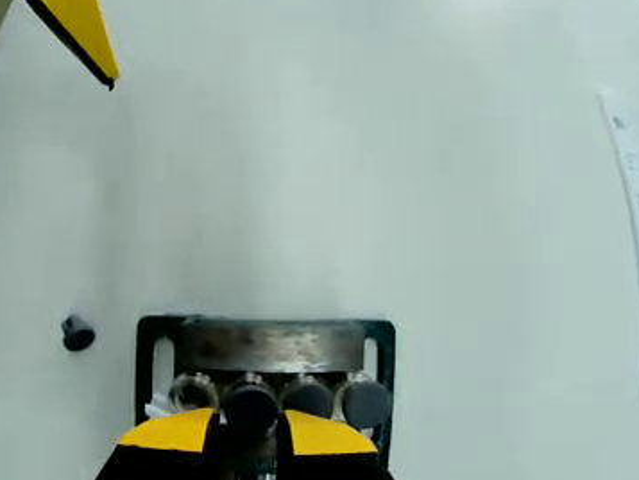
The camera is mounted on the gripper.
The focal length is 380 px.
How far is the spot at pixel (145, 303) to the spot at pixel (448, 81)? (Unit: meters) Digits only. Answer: 0.256
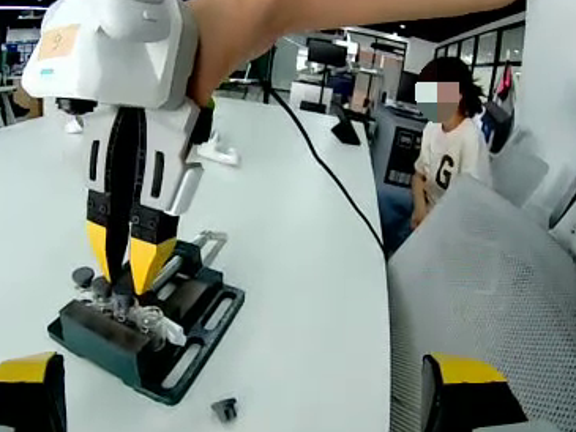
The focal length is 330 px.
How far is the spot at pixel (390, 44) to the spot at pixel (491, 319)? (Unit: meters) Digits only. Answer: 6.187
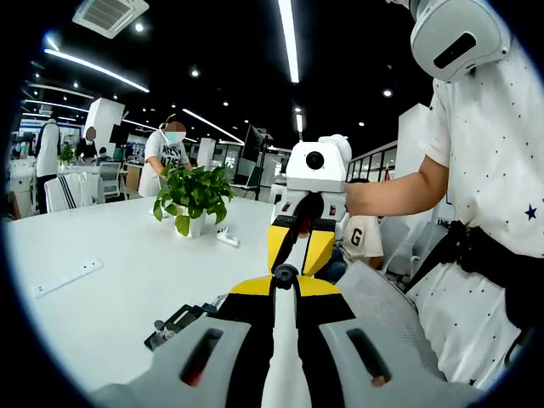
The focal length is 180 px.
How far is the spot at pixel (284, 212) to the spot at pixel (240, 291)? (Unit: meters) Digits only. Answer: 0.120
